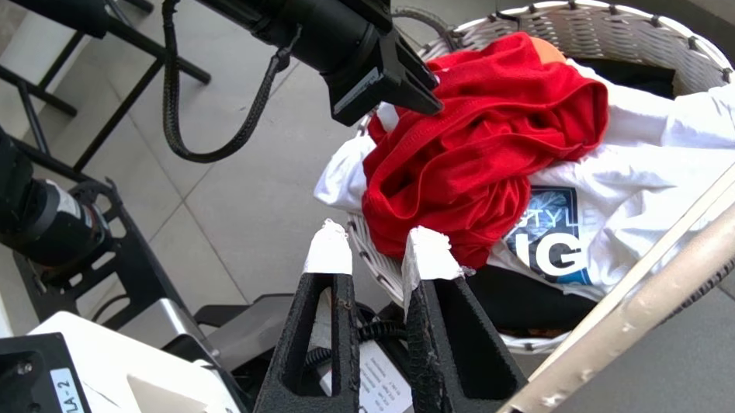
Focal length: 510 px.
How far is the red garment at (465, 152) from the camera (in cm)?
44.8
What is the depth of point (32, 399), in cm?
27.4
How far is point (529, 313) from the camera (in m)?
0.47
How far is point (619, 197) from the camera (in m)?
0.43
